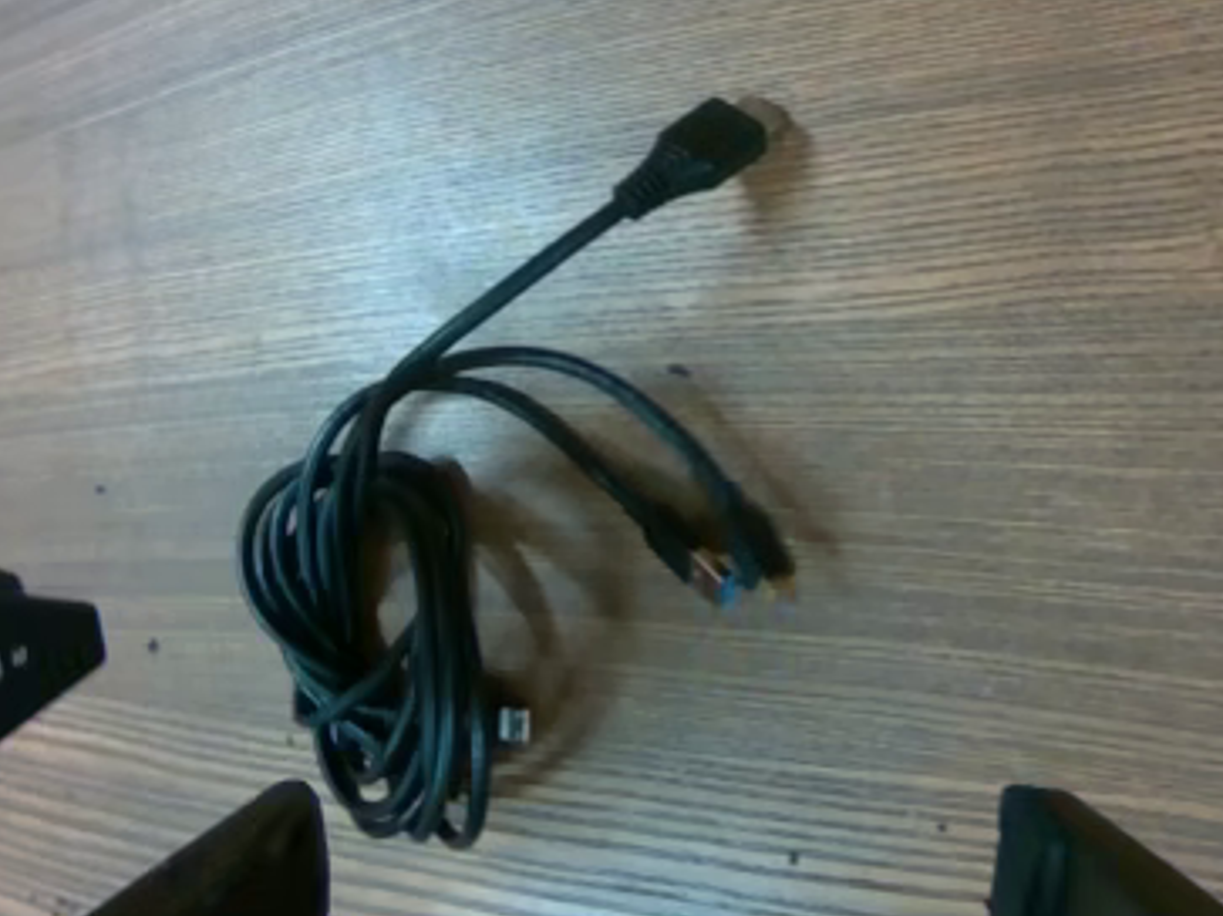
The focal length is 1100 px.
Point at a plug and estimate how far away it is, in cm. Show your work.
Location: (729, 133)
Edge pixels: (617, 206), (769, 105)
Apparent size = √((769 − 617)² + (206 − 105)²) = 182 px
Actual size ≈ 5.0 cm
Depth = focal length × actual size / apparent size = 1100 × 5.0 / 182 = 30.2 cm
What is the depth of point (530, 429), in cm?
33.0
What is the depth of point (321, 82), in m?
0.366
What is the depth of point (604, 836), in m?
0.320
